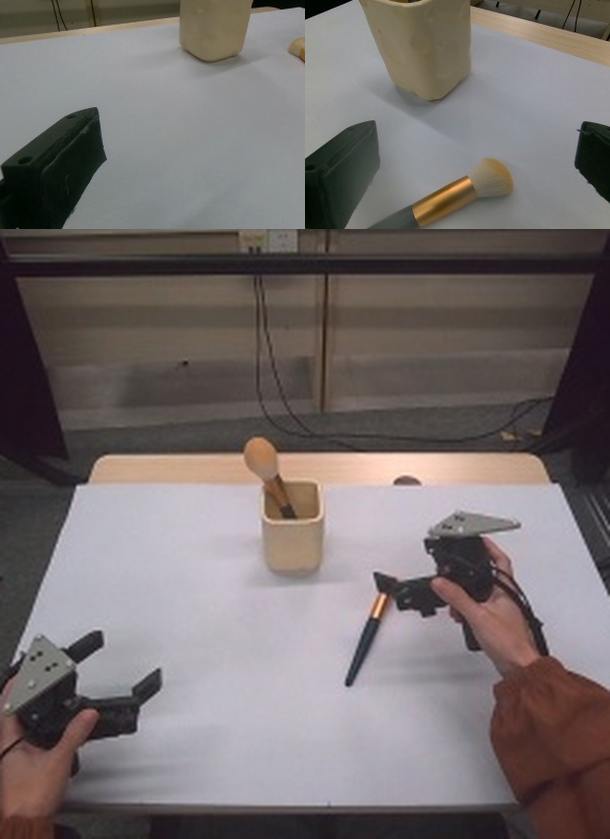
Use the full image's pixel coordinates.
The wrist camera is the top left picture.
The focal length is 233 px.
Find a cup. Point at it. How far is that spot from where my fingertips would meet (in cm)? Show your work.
Where the fingertips would meet: at (207, 116), depth ≈ 11.4 cm
Cup: at (216, 15), depth ≈ 29.3 cm
Ahead = object depth − fingertip depth = 29.3 − 11.4 = 17.9 cm
Right of the fingertips ≈ 2.7 cm
Down from the fingertips ≈ -11.5 cm
Straight-line distance = √(ahead² + right² + down²) = √(17.9² + 2.7² + (-11.5)²) = 21.4 cm
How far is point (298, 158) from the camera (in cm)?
20.5
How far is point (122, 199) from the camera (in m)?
0.163
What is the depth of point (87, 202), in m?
0.158
